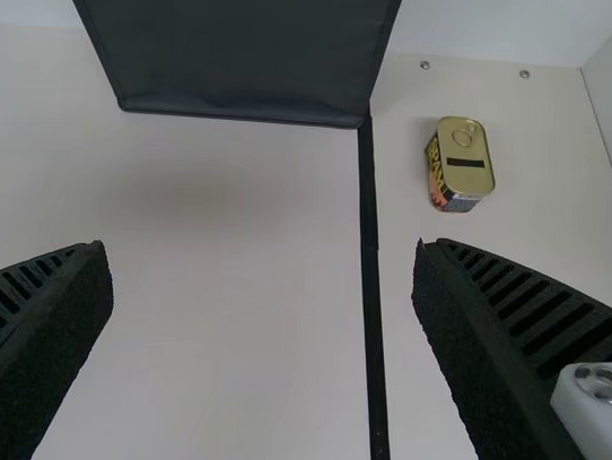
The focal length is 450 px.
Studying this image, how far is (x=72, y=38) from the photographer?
0.558 metres

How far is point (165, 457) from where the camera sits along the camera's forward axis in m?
0.376

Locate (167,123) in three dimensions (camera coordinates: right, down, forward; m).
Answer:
(-0.163, -0.125, 0.517)

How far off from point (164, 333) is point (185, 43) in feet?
0.930

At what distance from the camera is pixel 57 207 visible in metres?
0.461

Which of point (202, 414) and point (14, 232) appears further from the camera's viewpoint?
point (14, 232)

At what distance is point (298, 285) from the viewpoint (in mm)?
451

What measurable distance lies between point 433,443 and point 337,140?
33.4cm

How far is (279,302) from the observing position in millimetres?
442

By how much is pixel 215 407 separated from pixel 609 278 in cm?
43.7

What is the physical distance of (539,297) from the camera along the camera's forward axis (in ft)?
0.282

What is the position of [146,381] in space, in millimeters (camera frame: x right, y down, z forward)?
(-145, 137, 399)

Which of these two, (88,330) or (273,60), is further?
(273,60)

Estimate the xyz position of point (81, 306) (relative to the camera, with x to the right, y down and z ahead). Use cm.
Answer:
(-5.0, 1.7, 9.8)

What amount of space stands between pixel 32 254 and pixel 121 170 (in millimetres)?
126

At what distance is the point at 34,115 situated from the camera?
504mm

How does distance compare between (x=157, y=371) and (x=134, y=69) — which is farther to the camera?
(x=134, y=69)

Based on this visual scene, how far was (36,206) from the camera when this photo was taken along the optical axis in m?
0.459

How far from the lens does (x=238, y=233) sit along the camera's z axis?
468 mm

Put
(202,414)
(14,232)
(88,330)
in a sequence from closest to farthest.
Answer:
(88,330), (202,414), (14,232)

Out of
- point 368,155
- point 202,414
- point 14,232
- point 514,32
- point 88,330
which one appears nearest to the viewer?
point 88,330

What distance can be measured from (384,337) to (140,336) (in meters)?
0.234

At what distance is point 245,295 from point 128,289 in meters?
0.115
